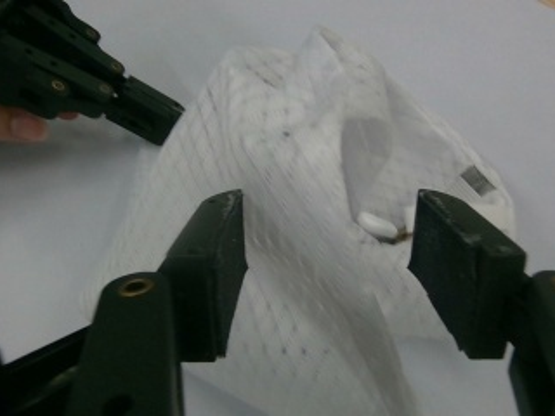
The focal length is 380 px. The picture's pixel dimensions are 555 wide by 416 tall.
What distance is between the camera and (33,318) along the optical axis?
0.683 feet

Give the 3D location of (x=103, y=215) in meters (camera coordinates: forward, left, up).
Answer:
(0.230, 0.102, -0.005)

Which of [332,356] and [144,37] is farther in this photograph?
[144,37]

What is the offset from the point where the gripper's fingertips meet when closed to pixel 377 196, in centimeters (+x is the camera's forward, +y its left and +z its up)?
(7.4, -3.2, 1.2)

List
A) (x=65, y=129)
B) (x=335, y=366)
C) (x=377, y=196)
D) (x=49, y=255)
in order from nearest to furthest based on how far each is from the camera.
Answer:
(x=335, y=366) < (x=377, y=196) < (x=49, y=255) < (x=65, y=129)

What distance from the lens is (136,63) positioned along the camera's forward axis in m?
0.293

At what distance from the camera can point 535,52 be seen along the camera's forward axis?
22.7 centimetres

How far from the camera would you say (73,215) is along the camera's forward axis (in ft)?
0.771

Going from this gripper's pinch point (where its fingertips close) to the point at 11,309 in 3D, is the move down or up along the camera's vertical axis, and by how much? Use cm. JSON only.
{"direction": "down", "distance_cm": 4.8}

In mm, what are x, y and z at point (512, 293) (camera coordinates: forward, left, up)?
(69, -45, -17)

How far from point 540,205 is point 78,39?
25.9cm

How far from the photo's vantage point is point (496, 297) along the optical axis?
0.069m

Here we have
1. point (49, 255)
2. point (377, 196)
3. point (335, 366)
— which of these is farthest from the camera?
point (49, 255)

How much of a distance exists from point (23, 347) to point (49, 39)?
0.159m

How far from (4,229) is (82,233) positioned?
0.055 m

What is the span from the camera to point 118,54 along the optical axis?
30.2 cm

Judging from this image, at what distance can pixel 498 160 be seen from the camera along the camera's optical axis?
19.7 centimetres

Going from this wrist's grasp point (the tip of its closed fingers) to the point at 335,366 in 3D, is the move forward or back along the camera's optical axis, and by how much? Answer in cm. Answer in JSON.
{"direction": "forward", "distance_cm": 4.0}

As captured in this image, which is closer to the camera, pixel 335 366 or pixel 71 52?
pixel 335 366

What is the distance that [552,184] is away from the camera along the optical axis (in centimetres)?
18.4

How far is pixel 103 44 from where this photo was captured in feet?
1.027

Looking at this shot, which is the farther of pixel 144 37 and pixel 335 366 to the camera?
pixel 144 37

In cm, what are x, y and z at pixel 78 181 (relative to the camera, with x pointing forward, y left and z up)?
(24.8, 12.5, 1.7)

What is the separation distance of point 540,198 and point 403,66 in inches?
4.70

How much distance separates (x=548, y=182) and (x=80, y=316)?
0.831ft

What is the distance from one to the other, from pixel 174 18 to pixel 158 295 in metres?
0.304

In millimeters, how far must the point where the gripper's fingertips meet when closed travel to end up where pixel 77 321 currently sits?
159
